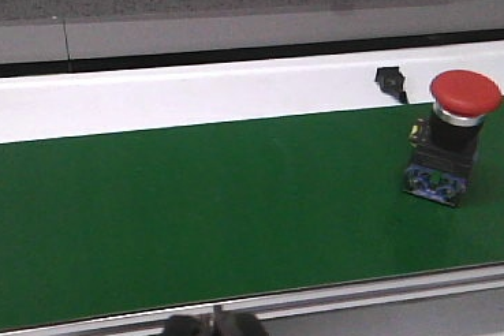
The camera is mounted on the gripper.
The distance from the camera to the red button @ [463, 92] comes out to 369 millimetres.
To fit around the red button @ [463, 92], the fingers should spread 37 millimetres.
